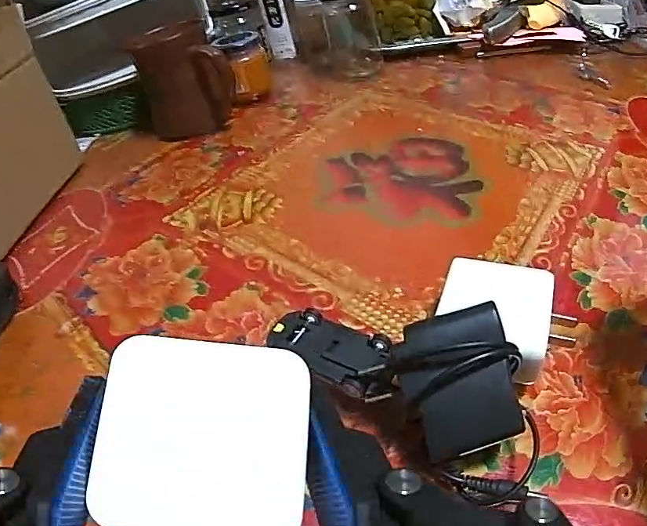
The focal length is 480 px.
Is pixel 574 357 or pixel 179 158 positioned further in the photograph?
pixel 179 158

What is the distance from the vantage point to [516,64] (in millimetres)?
521

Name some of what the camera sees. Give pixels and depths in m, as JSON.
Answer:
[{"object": "black toy car", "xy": [333, 350], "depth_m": 0.233}, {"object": "white square box", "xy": [204, 437], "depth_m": 0.089}, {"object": "black power adapter", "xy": [462, 388], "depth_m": 0.186}, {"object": "brown jug", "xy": [180, 82], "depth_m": 0.455}]

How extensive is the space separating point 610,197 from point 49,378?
42.4cm

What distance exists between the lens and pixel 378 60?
540 mm

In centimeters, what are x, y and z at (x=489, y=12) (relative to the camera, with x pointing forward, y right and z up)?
(56.0, 24.2, 32.6)

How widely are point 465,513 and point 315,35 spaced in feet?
1.854

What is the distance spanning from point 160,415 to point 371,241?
0.821 ft

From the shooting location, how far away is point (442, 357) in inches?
7.49

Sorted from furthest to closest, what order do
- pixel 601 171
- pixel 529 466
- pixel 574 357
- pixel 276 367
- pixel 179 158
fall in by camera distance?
pixel 179 158 → pixel 601 171 → pixel 574 357 → pixel 529 466 → pixel 276 367

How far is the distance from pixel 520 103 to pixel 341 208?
0.248 m

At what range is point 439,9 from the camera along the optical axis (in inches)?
21.98

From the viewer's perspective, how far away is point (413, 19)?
554mm

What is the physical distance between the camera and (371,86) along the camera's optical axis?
0.520m

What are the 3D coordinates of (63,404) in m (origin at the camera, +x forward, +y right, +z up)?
(0.251, -0.153, -0.088)

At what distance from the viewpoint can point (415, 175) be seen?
0.378 meters

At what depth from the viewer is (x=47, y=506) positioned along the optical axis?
62 mm

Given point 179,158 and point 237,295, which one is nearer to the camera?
point 237,295
